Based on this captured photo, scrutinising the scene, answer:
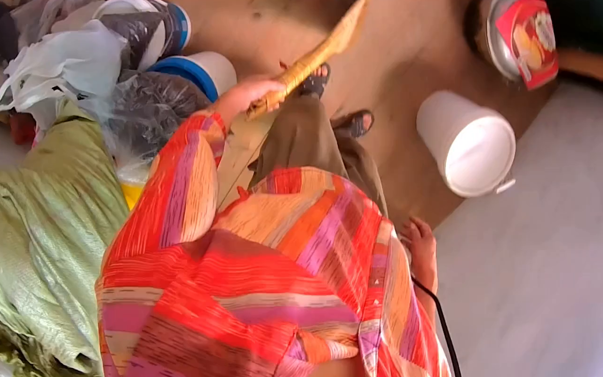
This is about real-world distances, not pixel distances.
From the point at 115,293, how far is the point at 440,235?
162.6 cm

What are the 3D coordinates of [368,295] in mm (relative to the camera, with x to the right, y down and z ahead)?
(63, 101, 254)

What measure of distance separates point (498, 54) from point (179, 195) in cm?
117.7

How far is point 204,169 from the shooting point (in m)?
0.28

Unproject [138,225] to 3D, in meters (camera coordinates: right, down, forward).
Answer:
(-0.111, 0.028, 0.175)

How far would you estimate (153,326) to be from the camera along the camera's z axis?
0.397 feet

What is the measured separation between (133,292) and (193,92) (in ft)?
2.38

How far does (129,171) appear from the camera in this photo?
0.65 meters

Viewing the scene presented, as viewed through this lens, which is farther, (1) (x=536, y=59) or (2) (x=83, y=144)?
(1) (x=536, y=59)

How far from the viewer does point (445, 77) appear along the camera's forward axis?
1.16 meters

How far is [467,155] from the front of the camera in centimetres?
87.4

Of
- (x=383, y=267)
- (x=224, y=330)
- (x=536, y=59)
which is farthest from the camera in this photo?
(x=536, y=59)

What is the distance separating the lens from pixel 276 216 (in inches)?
10.40

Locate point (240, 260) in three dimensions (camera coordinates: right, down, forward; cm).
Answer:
(-4.3, 5.1, 19.6)

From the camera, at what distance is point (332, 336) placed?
0.637 ft

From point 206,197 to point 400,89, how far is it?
3.821 feet

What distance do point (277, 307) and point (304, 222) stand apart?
0.11 m

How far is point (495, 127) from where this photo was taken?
0.82 meters

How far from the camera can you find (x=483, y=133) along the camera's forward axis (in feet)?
2.71

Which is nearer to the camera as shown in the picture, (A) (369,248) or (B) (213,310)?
(B) (213,310)

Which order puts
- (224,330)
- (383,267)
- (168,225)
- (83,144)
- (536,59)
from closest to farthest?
(224,330) < (168,225) < (383,267) < (83,144) < (536,59)

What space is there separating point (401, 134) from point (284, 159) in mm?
930

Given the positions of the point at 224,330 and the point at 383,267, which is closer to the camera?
the point at 224,330
